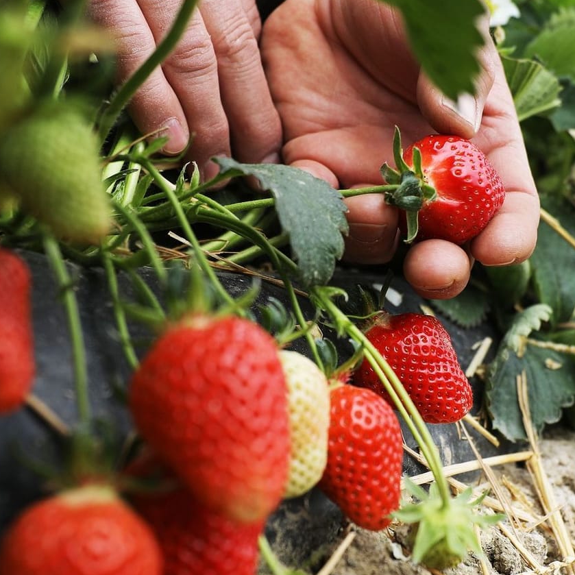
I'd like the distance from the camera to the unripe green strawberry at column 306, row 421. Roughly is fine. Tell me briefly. Roughly 18 cm.
